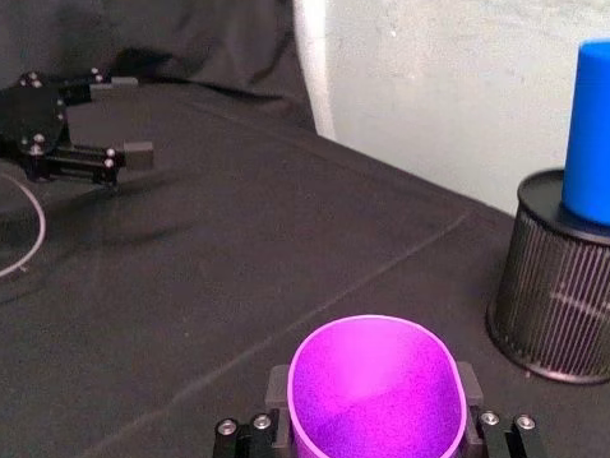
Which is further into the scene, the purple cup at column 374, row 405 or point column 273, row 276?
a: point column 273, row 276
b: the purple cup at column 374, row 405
a
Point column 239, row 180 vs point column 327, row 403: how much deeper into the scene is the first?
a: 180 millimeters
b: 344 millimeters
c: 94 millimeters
b
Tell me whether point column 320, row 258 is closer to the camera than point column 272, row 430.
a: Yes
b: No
b
